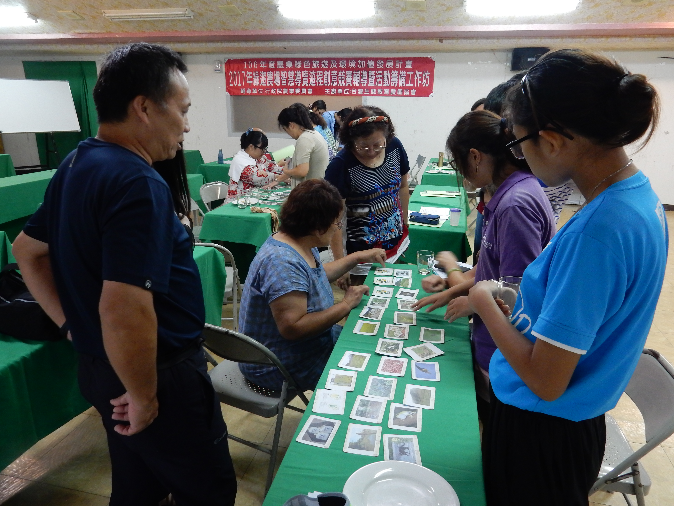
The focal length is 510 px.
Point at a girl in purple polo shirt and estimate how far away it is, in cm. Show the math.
Location: (501, 227)
Edge pixels: (484, 421), (501, 119)
Size in pixels = √((501 - 484)² + (421 - 119)²) = 302 px
Physical size ≈ 81.1 cm
Distance from the camera = focal length · physical size / size in pixels = 510 · 81.1 / 302 = 137.0 cm
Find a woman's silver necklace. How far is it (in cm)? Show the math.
Location: (602, 181)
Edge pixels: (575, 211), (631, 160)
Size in pixels = √((631 - 575)² + (211 - 160)²) = 76 px
Physical size ≈ 13.0 cm
Distance from the camera = focal length · physical size / size in pixels = 510 · 13.0 / 76 = 87.2 cm
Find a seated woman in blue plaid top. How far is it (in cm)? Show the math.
Location: (299, 289)
Edge pixels: (279, 388), (321, 179)
Size in pixels = √((321 - 279)² + (388 - 179)²) = 213 px
Physical size ≈ 68.2 cm
Distance from the camera = focal length · physical size / size in pixels = 510 · 68.2 / 213 = 163.3 cm
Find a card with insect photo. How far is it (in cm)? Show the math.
Location: (318, 431)
Edge pixels: (295, 440), (341, 422)
Size in pixels = √((341 - 295)² + (440 - 422)²) = 49 px
Physical size ≈ 10.8 cm
Distance from the camera = focal length · physical size / size in pixels = 510 · 10.8 / 49 = 112.4 cm
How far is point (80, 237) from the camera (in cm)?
98.0
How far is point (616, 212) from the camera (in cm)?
79.4
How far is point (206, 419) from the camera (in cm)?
118.5
